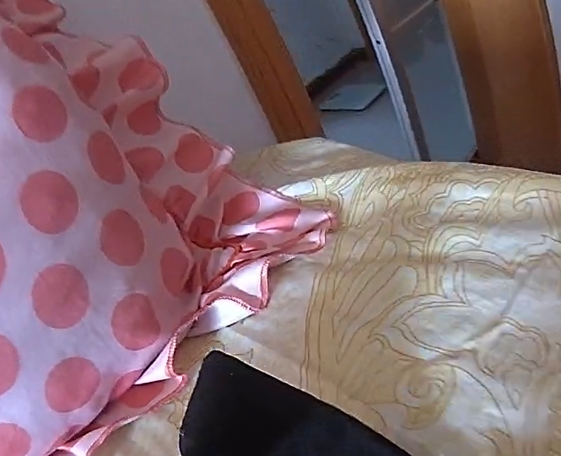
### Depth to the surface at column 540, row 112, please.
131.5 cm

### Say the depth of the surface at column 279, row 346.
23.7 cm

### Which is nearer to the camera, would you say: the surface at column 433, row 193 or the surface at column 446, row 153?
the surface at column 433, row 193

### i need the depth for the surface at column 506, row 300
21.0 cm

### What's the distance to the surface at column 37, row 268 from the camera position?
20.5 cm

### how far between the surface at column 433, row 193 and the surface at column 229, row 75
28.3 cm

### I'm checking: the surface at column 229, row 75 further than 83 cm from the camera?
no

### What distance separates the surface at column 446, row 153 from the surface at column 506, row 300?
135.1 cm

